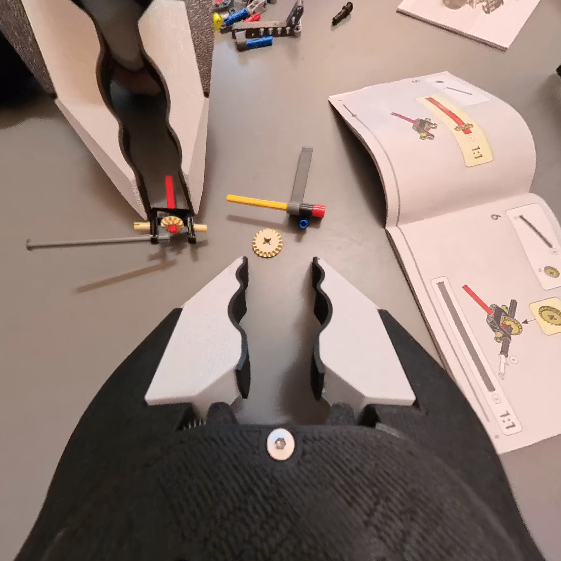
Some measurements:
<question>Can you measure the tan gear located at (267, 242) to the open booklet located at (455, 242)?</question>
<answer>12.4 cm</answer>
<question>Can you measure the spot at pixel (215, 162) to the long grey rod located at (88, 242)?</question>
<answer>10.7 cm</answer>
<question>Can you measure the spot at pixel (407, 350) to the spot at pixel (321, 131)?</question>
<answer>18.0 cm</answer>
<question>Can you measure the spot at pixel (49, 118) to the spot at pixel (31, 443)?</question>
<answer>24.5 cm</answer>
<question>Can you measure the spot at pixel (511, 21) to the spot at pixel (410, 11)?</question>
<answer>8.7 cm</answer>
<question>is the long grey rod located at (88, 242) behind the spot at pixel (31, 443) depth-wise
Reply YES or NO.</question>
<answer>YES</answer>
